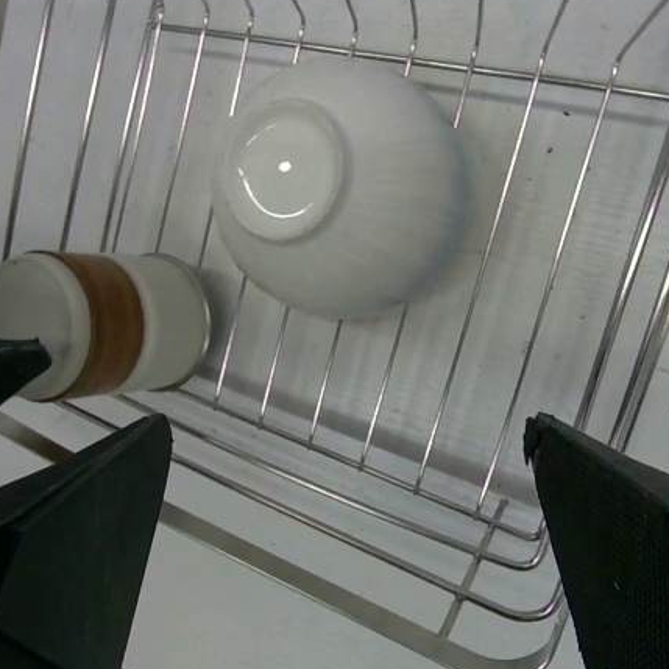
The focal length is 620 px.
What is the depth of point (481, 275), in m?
0.30
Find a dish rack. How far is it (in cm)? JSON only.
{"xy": [367, 435], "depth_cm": 32.4}
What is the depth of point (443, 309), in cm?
30.6
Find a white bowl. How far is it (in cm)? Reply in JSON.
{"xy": [340, 180], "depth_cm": 22.8}
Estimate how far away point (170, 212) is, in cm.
37.0
